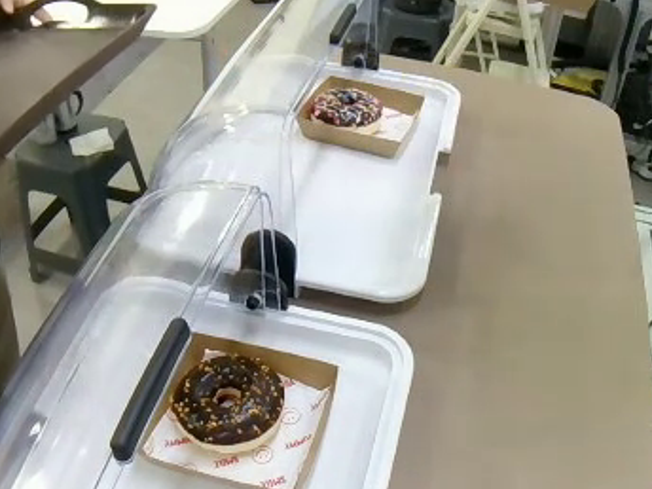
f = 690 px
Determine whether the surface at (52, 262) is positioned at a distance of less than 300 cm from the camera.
yes

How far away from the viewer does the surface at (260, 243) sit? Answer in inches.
~25.2 in

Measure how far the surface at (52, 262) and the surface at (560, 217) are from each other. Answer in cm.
~156.8 cm

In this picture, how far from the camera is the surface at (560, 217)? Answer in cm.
~80.9 cm

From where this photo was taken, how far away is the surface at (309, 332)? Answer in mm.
~629 mm

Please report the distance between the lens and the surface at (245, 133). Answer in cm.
~59.8 cm

